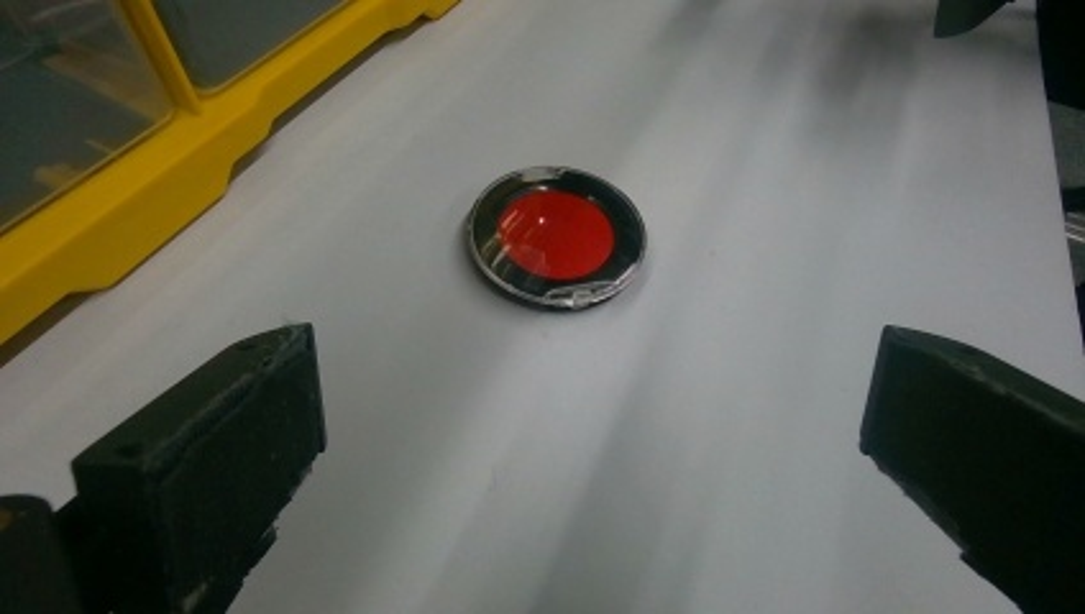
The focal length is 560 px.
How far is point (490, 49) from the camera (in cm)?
27.2
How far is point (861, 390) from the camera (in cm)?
18.2
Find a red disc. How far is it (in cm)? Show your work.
Pixel: (556, 231)
Opposite edges: (500, 235), (612, 235)
Span in pixels = 612 - 500 = 112 px
Real span ≈ 4.0 cm
Distance = focal length × real span / span in pixels = 560 × 4.0 / 112 = 20.0 cm
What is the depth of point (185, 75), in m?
0.177
